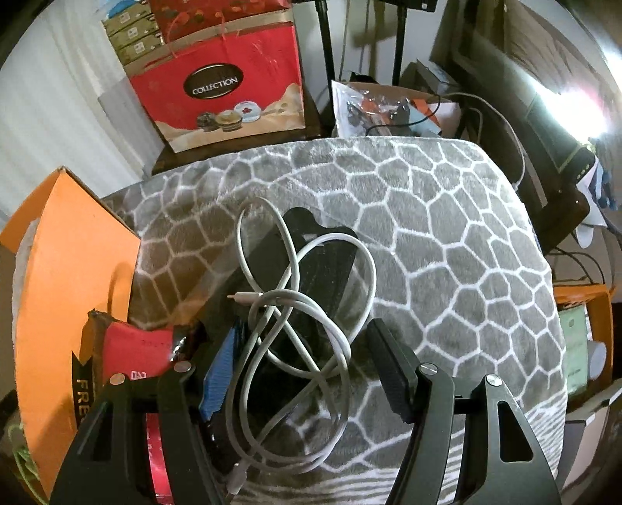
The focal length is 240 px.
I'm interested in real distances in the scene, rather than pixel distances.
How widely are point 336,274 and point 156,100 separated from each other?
50.1 cm

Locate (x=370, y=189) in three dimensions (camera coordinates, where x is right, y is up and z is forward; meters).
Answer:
(0.046, 0.049, 0.161)

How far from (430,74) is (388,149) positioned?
0.677 meters

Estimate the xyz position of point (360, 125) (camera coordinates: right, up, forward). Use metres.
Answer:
(0.112, 0.268, 0.422)

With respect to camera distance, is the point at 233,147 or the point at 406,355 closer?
the point at 406,355

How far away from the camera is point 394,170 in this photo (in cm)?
16.7

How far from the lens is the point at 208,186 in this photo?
173mm

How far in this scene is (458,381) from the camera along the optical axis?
2.49 inches

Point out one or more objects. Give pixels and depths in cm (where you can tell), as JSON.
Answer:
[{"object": "clear sleeve", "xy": [311, 256]}, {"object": "smooth white cable", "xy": [295, 306]}, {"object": "plush grey blanket", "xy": [446, 241], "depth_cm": 14.0}, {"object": "red gift bag", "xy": [218, 81], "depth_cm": 33.7}, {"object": "glossy red packet", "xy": [136, 345], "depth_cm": 8.7}]

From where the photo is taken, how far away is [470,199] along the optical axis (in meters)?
0.153

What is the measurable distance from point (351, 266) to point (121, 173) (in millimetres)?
494

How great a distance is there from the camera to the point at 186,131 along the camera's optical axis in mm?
434

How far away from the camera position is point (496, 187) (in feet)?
0.513

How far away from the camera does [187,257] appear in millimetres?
151

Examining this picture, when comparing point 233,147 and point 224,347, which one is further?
point 233,147

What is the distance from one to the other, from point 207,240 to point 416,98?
1.948 feet

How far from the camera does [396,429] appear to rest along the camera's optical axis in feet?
0.317
